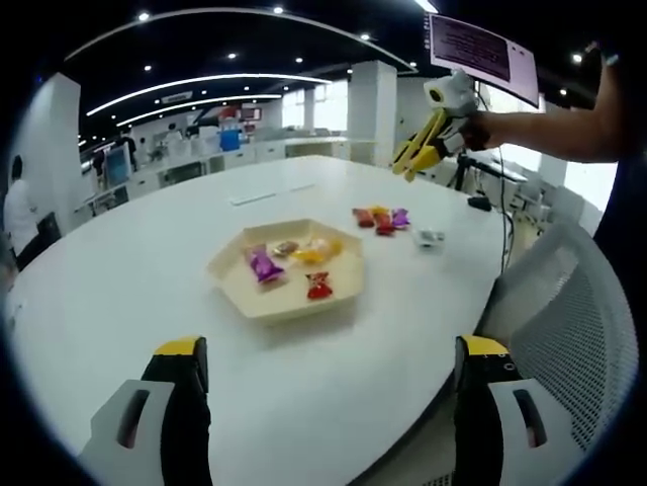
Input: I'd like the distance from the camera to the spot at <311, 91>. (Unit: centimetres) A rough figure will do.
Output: 498 centimetres.
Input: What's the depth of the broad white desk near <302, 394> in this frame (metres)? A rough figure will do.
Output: Looks like 0.15 metres.
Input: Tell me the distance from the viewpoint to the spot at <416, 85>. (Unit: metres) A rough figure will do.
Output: Depth: 3.62 metres.
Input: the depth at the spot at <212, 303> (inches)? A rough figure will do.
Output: I'd estimate 9 inches.
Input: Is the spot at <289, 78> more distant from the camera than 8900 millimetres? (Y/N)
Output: N
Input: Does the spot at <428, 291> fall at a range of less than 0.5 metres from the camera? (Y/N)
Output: Y
